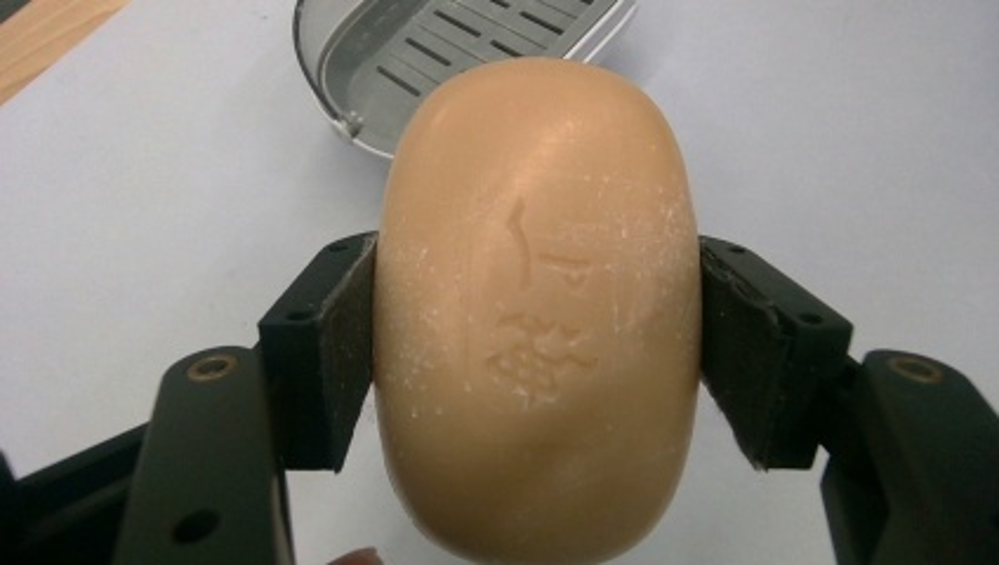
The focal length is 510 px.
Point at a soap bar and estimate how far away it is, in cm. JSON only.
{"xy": [538, 283], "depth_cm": 7.9}
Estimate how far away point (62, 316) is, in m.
0.21
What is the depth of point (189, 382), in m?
0.07
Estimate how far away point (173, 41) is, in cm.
23.6
